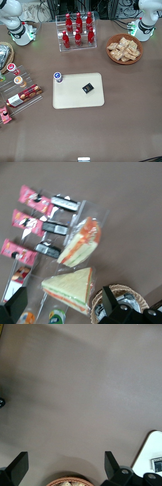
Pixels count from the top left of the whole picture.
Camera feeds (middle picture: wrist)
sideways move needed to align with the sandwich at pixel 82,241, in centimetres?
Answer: 2.6 right
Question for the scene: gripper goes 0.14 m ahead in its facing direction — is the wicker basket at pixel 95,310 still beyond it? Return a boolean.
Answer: true
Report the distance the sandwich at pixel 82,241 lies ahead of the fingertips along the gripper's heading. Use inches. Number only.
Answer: 4.6
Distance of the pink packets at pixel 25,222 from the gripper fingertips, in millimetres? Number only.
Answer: 346
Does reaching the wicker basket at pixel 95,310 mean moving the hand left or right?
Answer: right
